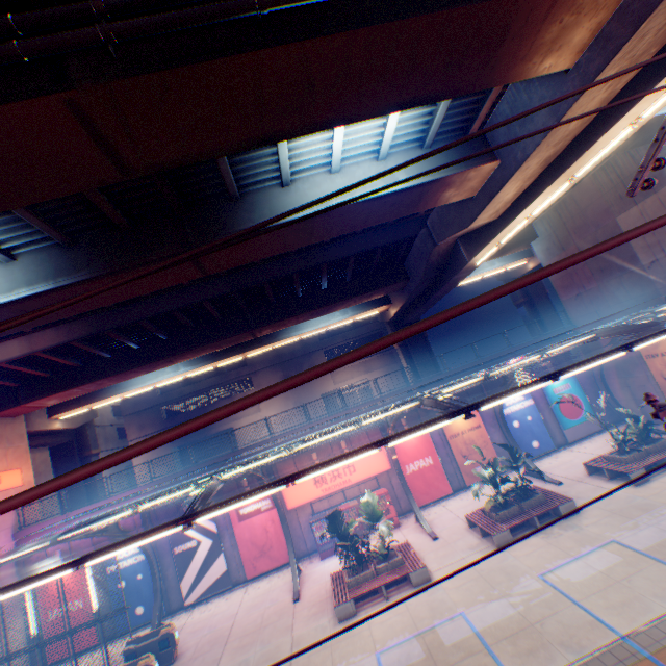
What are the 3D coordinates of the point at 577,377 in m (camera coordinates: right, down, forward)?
(16.74, 3.03, 22.84)

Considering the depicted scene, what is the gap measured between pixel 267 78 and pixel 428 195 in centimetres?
802

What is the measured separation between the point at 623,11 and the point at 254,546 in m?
25.3

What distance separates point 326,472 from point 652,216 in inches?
880

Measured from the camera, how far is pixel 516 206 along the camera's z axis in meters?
13.8

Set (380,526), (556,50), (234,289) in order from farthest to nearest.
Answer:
(234,289), (380,526), (556,50)

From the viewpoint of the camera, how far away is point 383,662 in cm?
1017

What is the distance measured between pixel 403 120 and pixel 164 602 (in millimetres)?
25810

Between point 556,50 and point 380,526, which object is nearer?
point 556,50

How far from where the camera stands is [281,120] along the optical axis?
7.24 meters

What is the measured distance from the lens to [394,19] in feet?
20.0

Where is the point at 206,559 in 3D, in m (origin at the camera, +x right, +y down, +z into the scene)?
(-7.20, 12.88, 18.95)

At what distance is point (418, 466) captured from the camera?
20.8 m

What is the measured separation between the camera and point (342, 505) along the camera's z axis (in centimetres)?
1967

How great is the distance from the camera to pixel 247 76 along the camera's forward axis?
20.0ft

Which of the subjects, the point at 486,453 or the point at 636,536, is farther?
the point at 486,453

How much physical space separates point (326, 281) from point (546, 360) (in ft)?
52.9

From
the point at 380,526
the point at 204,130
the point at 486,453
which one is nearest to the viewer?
the point at 204,130

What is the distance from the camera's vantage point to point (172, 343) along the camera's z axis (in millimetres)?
20984

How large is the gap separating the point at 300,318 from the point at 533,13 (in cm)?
1808

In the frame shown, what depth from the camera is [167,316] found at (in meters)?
19.1

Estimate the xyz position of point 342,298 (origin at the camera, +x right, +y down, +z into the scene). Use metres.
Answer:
(0.66, -2.34, 22.34)

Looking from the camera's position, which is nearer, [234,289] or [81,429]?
[234,289]
